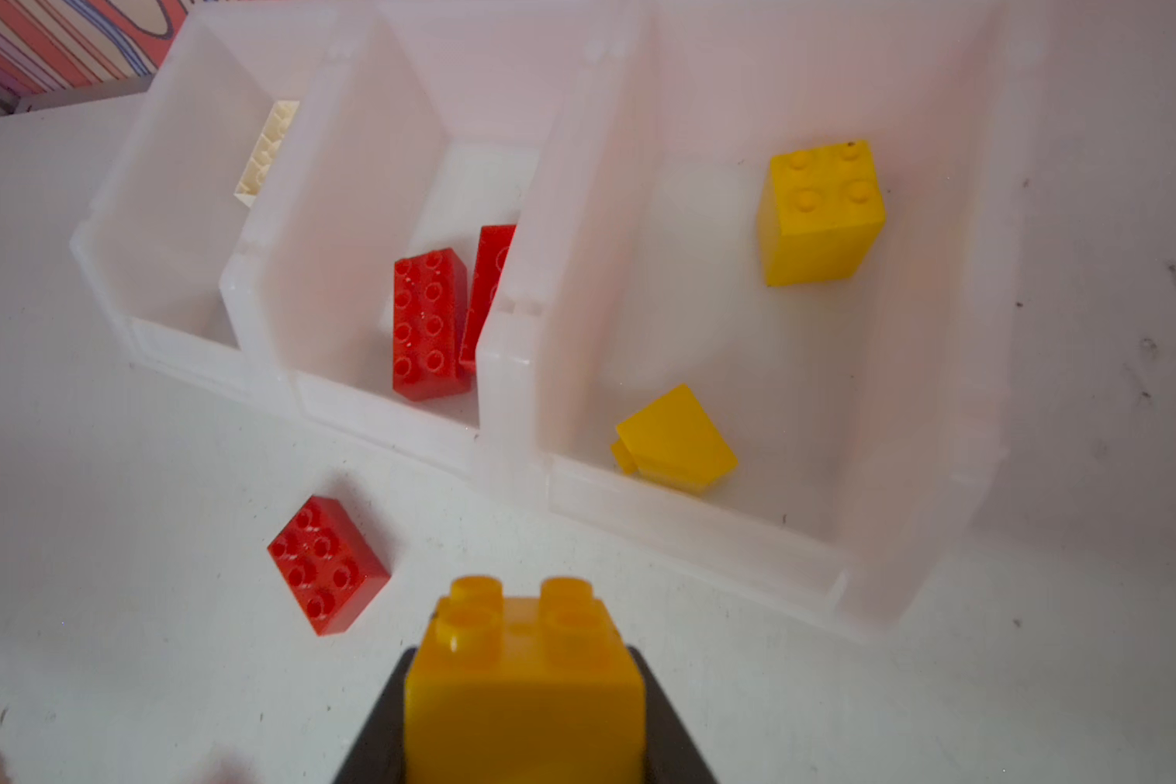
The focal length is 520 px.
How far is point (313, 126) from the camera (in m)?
0.226
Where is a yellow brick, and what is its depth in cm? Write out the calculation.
Position in the image: (526, 681)
Endpoints: (405, 712), (643, 712)
Span in the image = 643 - 405 = 238 px
Real span: about 3.3 cm
Distance from the camera = focal length * real span / span in the image = 520 * 3.3 / 238 = 7.2 cm
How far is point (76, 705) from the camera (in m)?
0.278
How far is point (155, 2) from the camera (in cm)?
40.0
